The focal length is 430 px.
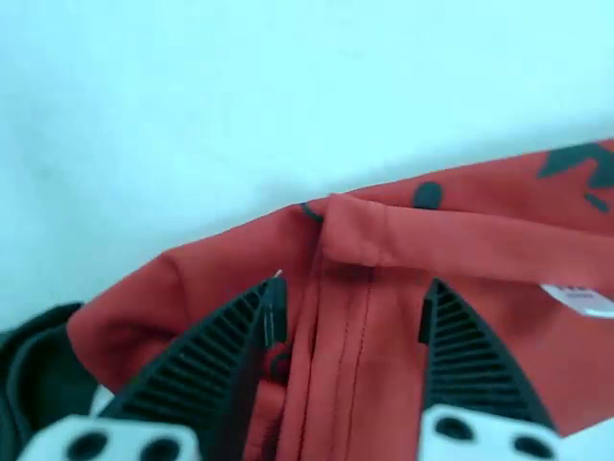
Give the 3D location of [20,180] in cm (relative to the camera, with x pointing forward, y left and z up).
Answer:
(18.7, 12.3, 2.2)

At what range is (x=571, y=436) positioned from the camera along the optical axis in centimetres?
16.9

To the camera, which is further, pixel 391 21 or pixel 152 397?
pixel 391 21

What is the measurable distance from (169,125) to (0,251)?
97 millimetres

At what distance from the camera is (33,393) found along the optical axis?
176 millimetres

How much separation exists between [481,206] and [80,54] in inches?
6.60

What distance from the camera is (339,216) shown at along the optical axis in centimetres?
14.9

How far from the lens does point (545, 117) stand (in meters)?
0.158

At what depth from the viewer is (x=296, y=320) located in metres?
0.170

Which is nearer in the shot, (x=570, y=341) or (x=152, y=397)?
(x=152, y=397)

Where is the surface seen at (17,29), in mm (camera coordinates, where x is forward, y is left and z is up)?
(179, 120, 84)

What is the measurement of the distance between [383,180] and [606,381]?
0.109 metres

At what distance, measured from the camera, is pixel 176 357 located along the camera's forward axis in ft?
0.309

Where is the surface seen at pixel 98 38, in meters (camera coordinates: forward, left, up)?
(0.175, 0.084, 0.077)

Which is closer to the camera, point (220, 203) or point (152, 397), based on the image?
point (152, 397)

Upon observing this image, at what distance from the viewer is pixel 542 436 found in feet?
0.236

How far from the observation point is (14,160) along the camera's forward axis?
18.6cm

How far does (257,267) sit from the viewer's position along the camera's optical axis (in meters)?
0.161

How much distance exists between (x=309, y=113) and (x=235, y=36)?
0.041 m

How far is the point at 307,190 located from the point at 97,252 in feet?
0.311

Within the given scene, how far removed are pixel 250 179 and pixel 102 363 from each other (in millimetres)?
89
